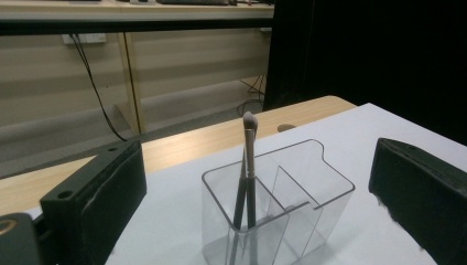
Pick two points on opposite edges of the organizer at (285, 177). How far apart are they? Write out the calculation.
Real span: about 14.1 cm
Opposite edges: (203, 231), (353, 184)
Span in pixels = sqrt((353 - 203)^2 + (231 - 184)^2) = 157 px
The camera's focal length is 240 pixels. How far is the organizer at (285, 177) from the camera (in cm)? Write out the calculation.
Depth = focal length * real span / span in pixels = 240 * 14.1 / 157 = 21.6 cm
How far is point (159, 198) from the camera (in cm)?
28.9
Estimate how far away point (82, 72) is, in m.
1.14
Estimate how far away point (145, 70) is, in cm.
134.6
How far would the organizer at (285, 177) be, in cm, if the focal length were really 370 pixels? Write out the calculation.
Depth = focal length * real span / span in pixels = 370 * 14.1 / 157 = 33.2 cm
